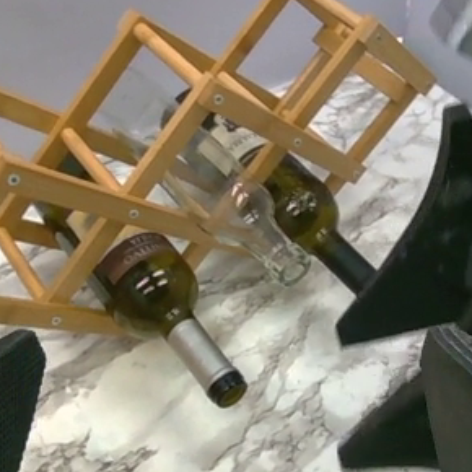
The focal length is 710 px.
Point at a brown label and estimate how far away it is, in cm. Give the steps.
Location: (140, 244)
Endpoints: (100, 272), (161, 235)
Size in the image = sqrt((161 - 100)^2 + (272 - 235)^2) = 71 px
True size: about 5.6 cm
Distance = focal length * true size / size in the image = 710 * 5.6 / 71 = 56.0 cm
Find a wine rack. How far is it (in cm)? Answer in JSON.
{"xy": [241, 100], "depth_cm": 50.8}
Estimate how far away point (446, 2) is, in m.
0.235
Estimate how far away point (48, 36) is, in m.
0.683
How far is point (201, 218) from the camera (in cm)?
53.8
